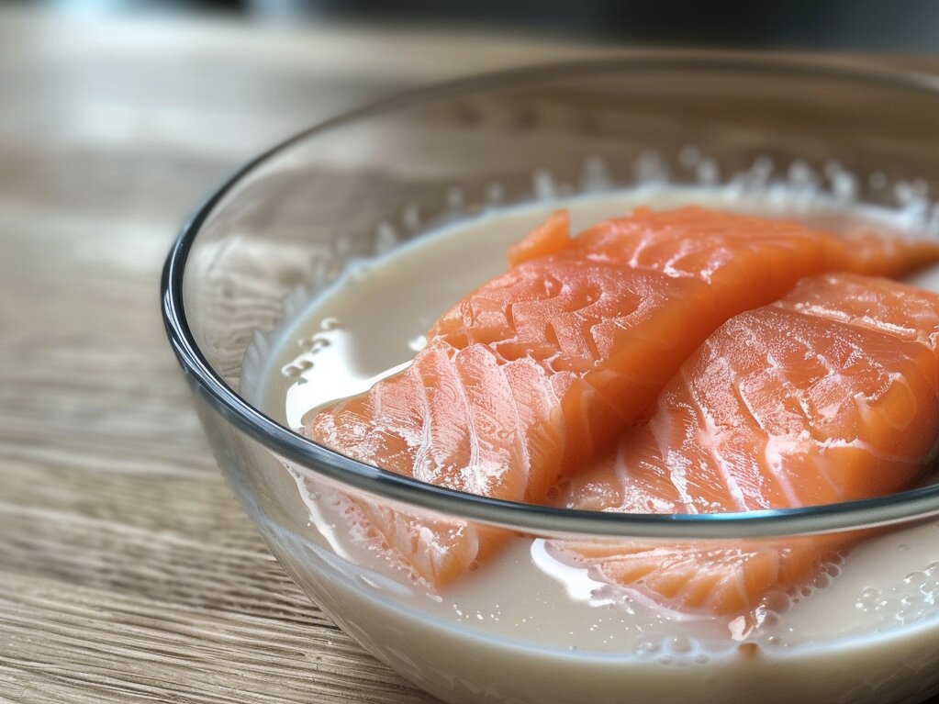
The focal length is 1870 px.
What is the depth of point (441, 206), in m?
0.596
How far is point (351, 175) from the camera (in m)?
0.561
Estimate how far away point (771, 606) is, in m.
0.376
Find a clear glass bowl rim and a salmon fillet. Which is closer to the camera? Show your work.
Clear glass bowl rim: pixel (691, 527), depth ≈ 34.1 cm
Salmon fillet: pixel (568, 357), depth ≈ 41.2 cm
Compare the depths: 34.1 < 41.2
Closer: clear glass bowl rim
